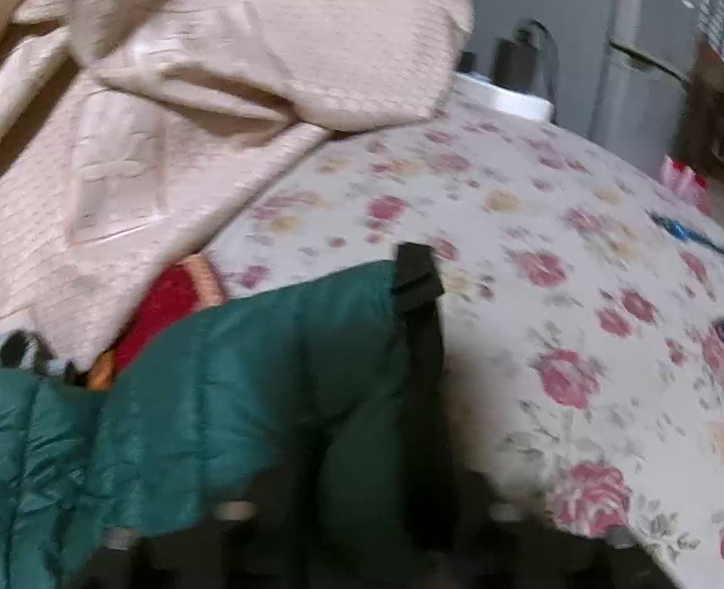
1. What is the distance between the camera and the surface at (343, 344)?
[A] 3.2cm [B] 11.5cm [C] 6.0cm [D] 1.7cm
B
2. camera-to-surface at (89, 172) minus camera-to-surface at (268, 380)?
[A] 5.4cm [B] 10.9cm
B
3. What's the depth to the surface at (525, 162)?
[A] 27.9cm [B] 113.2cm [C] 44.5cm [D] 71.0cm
A
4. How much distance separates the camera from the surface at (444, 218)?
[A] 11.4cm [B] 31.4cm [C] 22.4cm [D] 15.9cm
C
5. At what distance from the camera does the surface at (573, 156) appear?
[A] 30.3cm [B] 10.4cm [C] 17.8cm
A
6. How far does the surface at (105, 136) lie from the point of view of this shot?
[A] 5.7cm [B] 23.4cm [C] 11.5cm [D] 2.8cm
B
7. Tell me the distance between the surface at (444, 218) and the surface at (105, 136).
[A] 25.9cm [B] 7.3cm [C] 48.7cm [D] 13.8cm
A
